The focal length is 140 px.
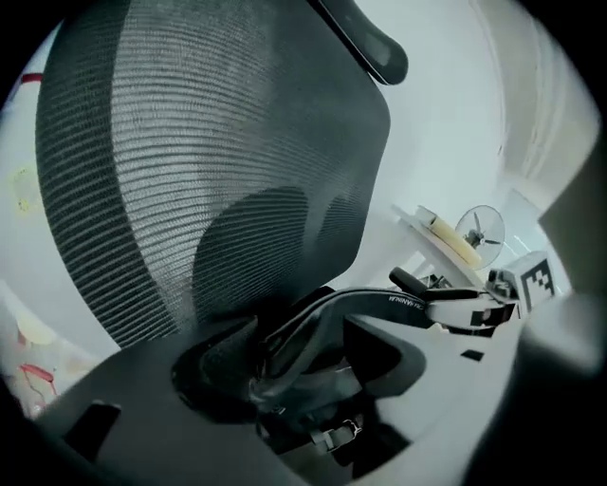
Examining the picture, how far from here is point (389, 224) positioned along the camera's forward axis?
20.63 inches

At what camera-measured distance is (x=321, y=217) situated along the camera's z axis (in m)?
0.20

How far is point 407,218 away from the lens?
1.488 feet

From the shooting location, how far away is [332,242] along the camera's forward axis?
25.1 cm

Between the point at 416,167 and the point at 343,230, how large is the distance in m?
0.51

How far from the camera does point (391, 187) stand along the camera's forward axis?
1.561ft

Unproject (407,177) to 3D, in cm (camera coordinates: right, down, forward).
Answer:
(41.4, -26.6, 47.0)

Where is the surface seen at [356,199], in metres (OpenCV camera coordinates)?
(0.104, -0.087, 0.269)

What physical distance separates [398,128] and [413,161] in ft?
0.54

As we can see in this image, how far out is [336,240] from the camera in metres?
0.26

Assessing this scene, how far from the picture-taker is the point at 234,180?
0.10 meters

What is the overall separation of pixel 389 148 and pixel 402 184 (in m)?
0.18

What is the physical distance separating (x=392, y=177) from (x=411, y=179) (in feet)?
0.42

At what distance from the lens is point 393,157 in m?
0.40

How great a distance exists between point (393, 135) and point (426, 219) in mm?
282

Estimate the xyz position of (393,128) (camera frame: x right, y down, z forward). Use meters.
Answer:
(0.273, -0.351, 0.326)

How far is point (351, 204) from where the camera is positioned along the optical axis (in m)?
0.26
